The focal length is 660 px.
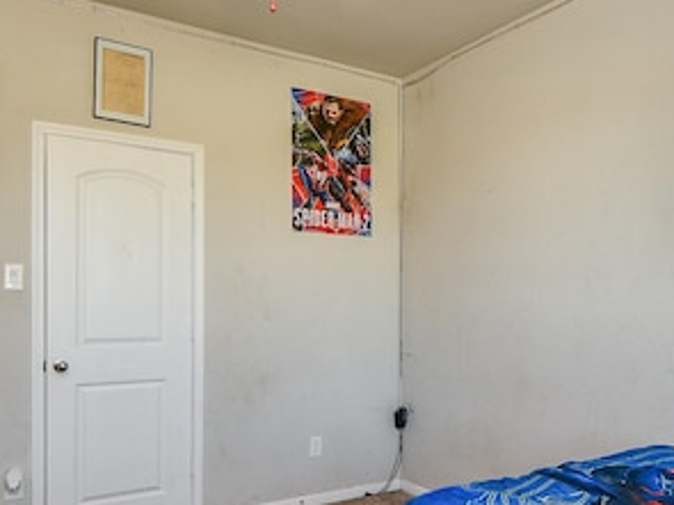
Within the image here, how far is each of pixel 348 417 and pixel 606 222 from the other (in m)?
1.97

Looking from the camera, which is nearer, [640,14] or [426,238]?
[640,14]

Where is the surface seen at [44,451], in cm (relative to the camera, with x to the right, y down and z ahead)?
(-139, 96, 320)

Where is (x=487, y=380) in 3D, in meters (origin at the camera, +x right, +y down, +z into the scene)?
(0.83, 0.70, 3.50)

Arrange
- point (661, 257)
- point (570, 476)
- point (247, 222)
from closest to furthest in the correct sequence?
point (570, 476) < point (661, 257) < point (247, 222)

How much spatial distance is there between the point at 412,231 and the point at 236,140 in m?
1.21

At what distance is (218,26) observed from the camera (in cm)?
363

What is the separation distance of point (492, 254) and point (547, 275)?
0.41 m

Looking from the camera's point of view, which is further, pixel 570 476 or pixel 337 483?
pixel 337 483

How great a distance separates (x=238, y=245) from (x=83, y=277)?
82 cm

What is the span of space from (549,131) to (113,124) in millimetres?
2155

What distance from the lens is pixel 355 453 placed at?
13.2 feet

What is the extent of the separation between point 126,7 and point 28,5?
44 cm

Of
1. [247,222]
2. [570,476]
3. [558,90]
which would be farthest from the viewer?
[247,222]

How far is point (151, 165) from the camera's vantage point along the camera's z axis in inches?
138

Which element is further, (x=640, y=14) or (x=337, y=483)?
(x=337, y=483)

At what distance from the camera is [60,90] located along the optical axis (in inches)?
131

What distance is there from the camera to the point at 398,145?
4.31 meters

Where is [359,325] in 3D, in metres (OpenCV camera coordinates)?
(0.15, 0.46, 4.09)

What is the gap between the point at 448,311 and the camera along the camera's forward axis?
3814 mm

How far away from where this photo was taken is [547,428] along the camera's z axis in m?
3.10

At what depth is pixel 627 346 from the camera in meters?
2.75

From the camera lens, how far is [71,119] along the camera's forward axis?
335 cm
